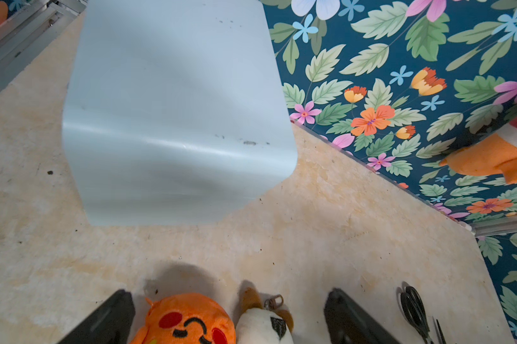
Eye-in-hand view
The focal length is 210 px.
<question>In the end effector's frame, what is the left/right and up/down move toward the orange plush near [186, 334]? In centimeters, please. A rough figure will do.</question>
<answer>Left 4 cm, down 10 cm</answer>
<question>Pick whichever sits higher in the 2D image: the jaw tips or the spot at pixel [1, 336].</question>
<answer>The jaw tips</answer>
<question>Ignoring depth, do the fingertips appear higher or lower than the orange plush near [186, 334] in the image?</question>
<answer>Higher</answer>
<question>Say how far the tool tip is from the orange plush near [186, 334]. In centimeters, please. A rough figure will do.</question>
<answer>Approx. 11 cm</answer>
